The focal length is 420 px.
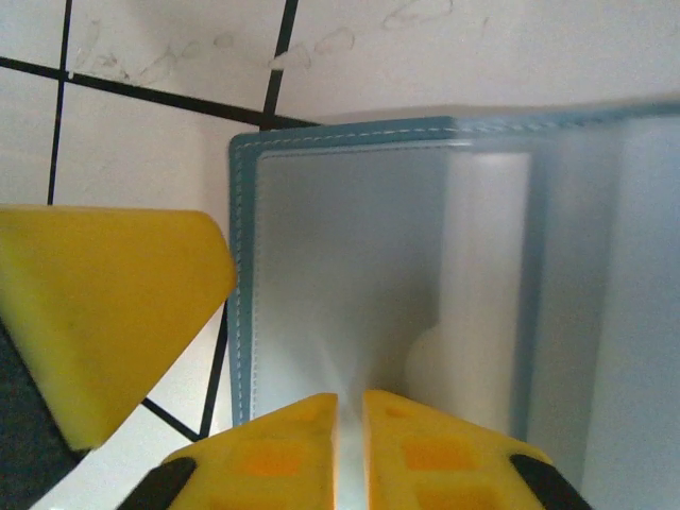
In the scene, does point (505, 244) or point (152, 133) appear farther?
point (152, 133)

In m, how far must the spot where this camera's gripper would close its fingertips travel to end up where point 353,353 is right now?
0.014

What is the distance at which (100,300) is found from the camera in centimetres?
5.9

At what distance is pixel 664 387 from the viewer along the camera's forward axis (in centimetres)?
7.2

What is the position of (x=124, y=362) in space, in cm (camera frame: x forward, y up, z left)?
(6.1, -1.5, 3.1)

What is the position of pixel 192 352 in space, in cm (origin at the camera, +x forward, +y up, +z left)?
(13.1, -2.9, 4.6)

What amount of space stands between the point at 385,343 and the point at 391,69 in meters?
0.062

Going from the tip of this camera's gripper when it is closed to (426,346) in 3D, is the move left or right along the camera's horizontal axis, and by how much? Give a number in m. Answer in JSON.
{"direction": "right", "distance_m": 0.017}

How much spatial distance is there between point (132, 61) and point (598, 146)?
0.135 meters

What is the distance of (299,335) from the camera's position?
0.358 feet

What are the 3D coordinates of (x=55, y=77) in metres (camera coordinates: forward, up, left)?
(0.156, 0.068, 0.106)

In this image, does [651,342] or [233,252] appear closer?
[651,342]

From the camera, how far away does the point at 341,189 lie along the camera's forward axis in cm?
9.9

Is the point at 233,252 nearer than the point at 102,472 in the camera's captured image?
Yes

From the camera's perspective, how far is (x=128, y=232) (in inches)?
2.63

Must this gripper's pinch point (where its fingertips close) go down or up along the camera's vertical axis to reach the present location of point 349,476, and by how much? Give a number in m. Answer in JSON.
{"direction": "down", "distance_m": 0.020}

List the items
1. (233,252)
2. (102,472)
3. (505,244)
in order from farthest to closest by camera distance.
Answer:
(102,472)
(233,252)
(505,244)

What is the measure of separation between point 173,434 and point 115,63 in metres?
0.125

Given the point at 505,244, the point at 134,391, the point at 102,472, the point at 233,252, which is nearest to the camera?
the point at 134,391

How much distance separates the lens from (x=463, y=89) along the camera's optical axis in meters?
0.085

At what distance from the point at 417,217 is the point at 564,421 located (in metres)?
0.050

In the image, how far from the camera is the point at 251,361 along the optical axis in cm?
11.8

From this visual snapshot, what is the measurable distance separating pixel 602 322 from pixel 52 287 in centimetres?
8.8

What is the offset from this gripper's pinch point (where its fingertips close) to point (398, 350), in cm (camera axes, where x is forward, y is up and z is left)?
(0.3, 1.4, -1.1)

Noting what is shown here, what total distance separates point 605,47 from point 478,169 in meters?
0.029

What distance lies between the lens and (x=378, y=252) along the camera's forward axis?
9.5 cm

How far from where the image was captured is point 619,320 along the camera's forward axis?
75 mm
